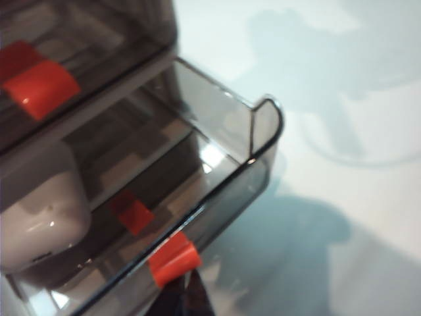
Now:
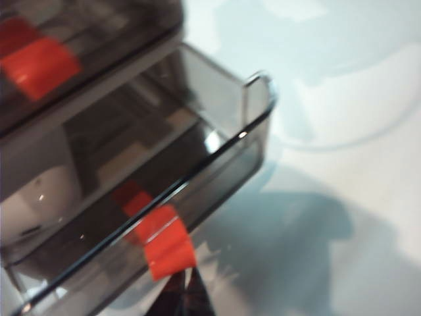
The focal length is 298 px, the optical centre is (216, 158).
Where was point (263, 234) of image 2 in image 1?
[238, 242]
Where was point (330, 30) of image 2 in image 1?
[310, 45]
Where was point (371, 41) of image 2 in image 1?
[348, 56]
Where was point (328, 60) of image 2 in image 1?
[307, 74]
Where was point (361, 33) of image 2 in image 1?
[339, 48]
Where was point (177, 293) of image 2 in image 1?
on the gripper
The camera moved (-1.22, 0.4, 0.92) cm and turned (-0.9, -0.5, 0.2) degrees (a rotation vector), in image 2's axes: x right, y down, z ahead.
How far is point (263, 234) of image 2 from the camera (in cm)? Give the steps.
In image 1: (238, 242)
Lens distortion: small
Without the rotation = (238, 242) rotated by (0.9, 0.5, -0.2) degrees = (241, 237)
Shift in x = 241 − 263 = -22 px
Pixels from centre = 241 − 216 = 25 px
Depth = (focal length × move right − pixels from centre × move ahead) ÷ shift = (298 × (-1.22) − 25 × 0.92) ÷ (-22) = (-363.56 − 23) ÷ (-22) = -386.56 ÷ (-22) = 17.6 cm
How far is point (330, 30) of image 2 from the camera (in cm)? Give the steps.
In image 1: (310, 45)
Lens distortion: small
Without the rotation = (310, 45) rotated by (0.9, 0.5, -0.2) degrees = (313, 39)
Shift in x = 313 − 330 = -17 px
Pixels from centre = 313 − 216 = 97 px
Depth = (focal length × move right − pixels from centre × move ahead) ÷ shift = (298 × (-1.22) − 97 × 0.92) ÷ (-17) = (-363.56 − 89.24) ÷ (-17) = -452.8 ÷ (-17) = 26.6 cm
